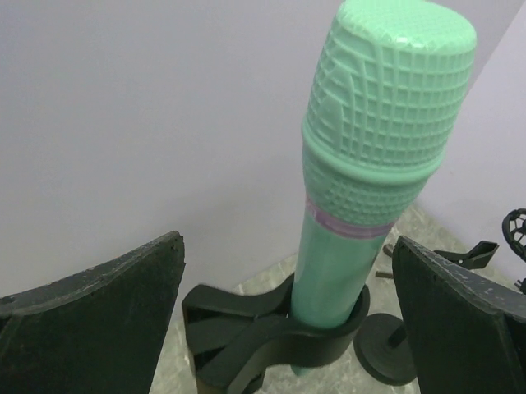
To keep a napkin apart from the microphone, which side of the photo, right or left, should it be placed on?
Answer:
Left
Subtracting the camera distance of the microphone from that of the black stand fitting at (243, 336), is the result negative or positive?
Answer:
Positive
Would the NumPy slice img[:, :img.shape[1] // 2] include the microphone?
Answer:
No
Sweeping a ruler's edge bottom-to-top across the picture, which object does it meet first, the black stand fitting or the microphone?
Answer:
The black stand fitting
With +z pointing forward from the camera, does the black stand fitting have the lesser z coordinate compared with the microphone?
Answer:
No
